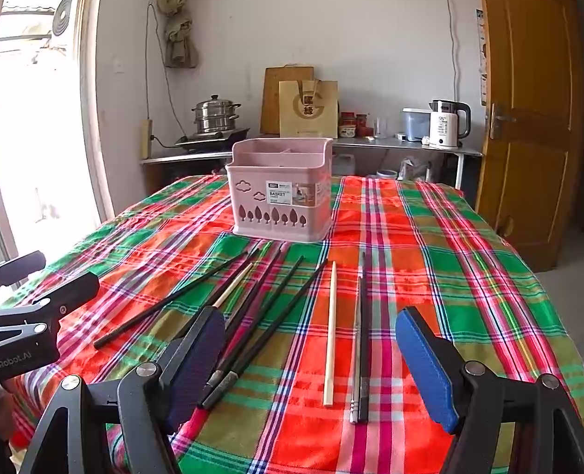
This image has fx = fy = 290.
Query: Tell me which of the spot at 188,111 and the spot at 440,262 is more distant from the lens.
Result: spot at 188,111
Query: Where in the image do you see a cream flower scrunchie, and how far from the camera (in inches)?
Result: no cream flower scrunchie in this image
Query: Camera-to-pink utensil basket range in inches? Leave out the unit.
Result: 15.7
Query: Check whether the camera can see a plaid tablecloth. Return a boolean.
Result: true
